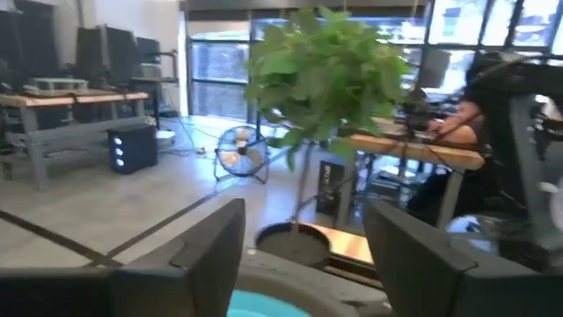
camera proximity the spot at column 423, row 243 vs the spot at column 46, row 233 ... spot at column 423, row 243
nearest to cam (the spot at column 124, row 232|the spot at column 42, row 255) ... spot at column 42, row 255
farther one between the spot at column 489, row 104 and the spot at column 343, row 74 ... spot at column 489, row 104
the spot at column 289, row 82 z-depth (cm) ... 30.1
